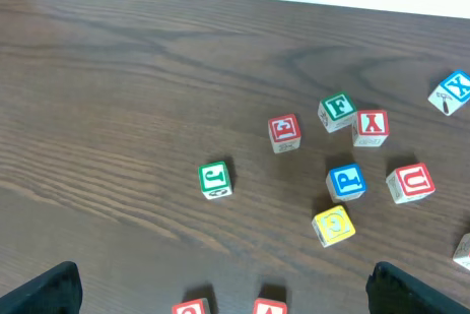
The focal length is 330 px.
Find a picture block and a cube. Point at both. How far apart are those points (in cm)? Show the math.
Picture block: pixel (283, 125), depth ≈ 36.5 cm
Cube: pixel (459, 87), depth ≈ 34.9 cm
Difference in the image plane ≈ 18.9 cm
Depth difference = 36.5 − 34.9 = 1.6 cm
Total distance = √(difference in the image plane² + depth difference²) = √(18.9² + 1.6²) = 19.0 cm
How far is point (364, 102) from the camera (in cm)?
39.3
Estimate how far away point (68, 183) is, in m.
0.417
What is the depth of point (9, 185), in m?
0.429
